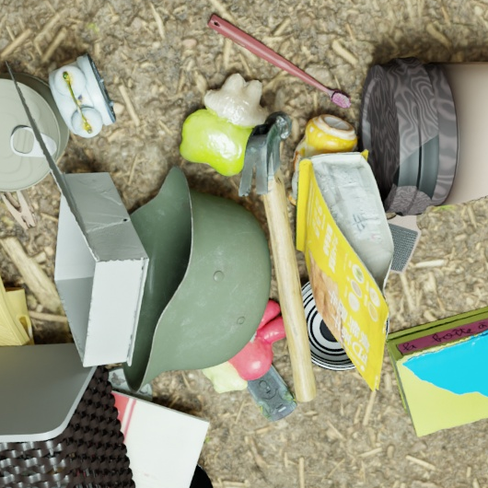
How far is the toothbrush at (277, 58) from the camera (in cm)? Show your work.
Opposite edges: (209, 19), (351, 104)
Physical size across the view ≈ 19.0 cm
Size in pixels = sqrt((351 - 209)^2 + (104 - 19)^2) = 165 px
Focal length ≈ 840 px
Distance from the camera = focal length * physical size / size in pixels = 840 * 19.0 / 165 = 96.7 cm
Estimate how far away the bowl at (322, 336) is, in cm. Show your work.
Opposite edges: (303, 284), (349, 370)
Physical size across the view ≈ 12.2 cm
Size in pixels = sqrt((349 - 303)^2 + (370 - 284)^2) = 98 px
Distance from the camera = focal length * physical size / size in pixels = 840 * 12.2 / 98 = 104.6 cm
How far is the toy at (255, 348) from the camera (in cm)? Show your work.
Opposite edges: (281, 318), (215, 390)
Physical size across the view ≈ 12.4 cm
Size in pixels = sqrt((281 - 215)^2 + (390 - 318)^2) = 98 px
Distance from the camera = focal length * physical size / size in pixels = 840 * 12.4 / 98 = 106.3 cm
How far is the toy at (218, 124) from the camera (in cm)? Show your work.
Opposite edges: (240, 73), (197, 163)
Physical size across the view ≈ 11.6 cm
Size in pixels = sqrt((240 - 197)^2 + (163 - 73)^2) = 100 px
Distance from the camera = focal length * physical size / size in pixels = 840 * 11.6 / 100 = 97.4 cm
